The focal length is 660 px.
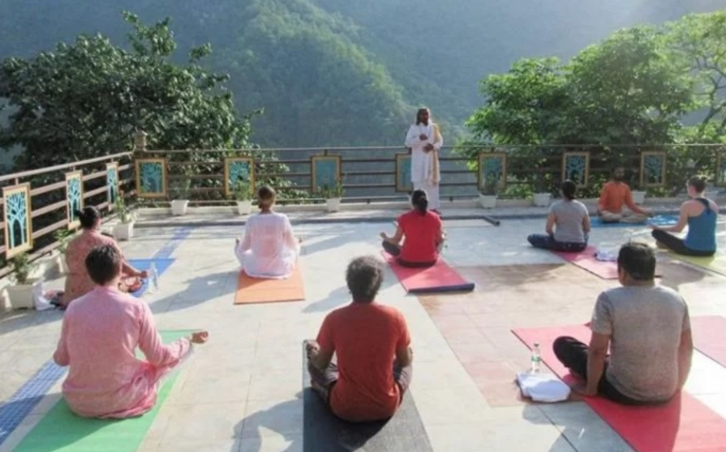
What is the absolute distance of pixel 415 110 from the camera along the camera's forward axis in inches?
1033

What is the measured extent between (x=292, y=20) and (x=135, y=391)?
91.9ft

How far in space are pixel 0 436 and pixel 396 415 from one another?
189 cm

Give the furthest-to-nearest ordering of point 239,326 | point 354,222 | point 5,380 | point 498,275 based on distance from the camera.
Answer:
point 354,222, point 498,275, point 239,326, point 5,380

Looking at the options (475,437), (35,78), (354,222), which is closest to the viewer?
(475,437)

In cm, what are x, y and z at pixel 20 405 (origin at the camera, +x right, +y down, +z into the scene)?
(-181, 94, 348)

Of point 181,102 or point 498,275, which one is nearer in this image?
point 498,275

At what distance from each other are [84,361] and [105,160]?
272 inches

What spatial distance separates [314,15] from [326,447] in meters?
31.7

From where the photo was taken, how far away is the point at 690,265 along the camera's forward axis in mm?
6461

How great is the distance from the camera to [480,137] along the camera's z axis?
14648 millimetres

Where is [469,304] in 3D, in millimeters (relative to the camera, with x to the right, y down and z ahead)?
(838, 615, 5211)

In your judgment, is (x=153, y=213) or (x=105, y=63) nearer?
(x=153, y=213)

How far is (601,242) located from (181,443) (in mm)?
5982

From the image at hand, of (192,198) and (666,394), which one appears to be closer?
(666,394)

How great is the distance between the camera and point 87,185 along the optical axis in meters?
10.9

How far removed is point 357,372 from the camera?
10.0ft

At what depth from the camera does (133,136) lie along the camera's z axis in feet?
38.4

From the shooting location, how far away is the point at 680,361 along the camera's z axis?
3.22m

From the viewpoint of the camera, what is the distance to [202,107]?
518 inches

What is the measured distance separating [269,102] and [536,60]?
12826mm

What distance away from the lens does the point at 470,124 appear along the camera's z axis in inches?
573

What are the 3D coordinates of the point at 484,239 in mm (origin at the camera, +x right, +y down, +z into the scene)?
(1495, 161, 8117)
